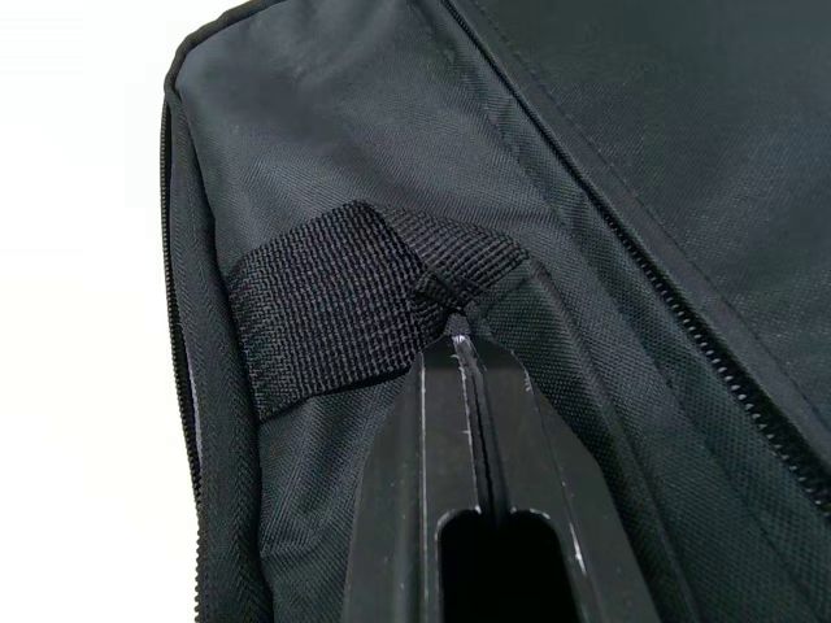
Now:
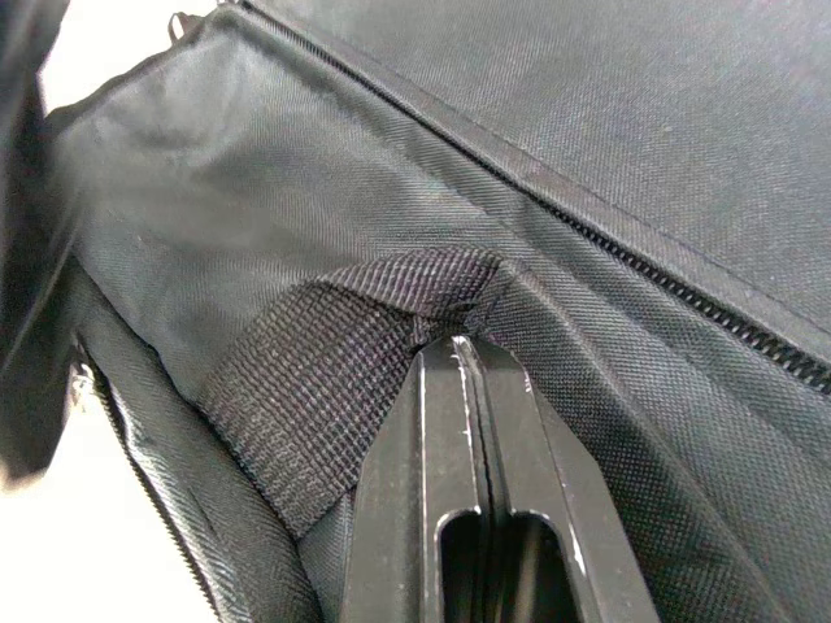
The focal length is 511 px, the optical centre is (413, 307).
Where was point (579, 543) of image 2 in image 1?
on the gripper
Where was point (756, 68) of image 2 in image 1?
out of view
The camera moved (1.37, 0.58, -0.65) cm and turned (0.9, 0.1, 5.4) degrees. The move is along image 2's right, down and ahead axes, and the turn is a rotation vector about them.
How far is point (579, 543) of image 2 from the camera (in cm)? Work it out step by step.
Same point in image 1: it moves with the camera, so can't triangulate
Depth ≈ 5.7 cm
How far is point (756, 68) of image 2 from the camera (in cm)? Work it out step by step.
Same point in image 1: out of view, so can't triangulate
Depth ≈ 11.6 cm
